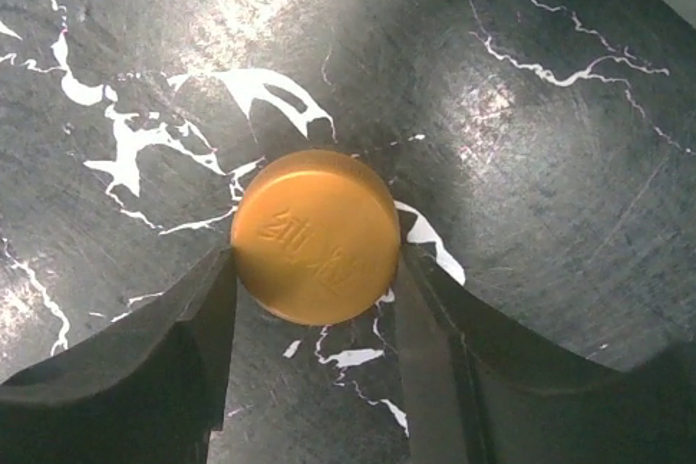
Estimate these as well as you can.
In reality, the orange-yellow cap is 3.8 centimeters wide.
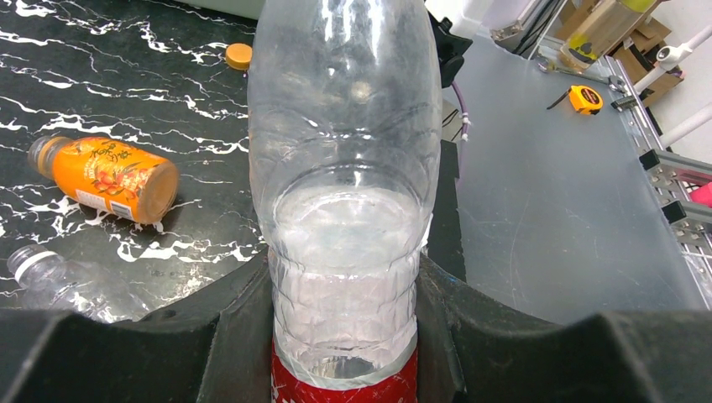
In reality, the bottle near (119, 180) is 6.2 centimeters wide.
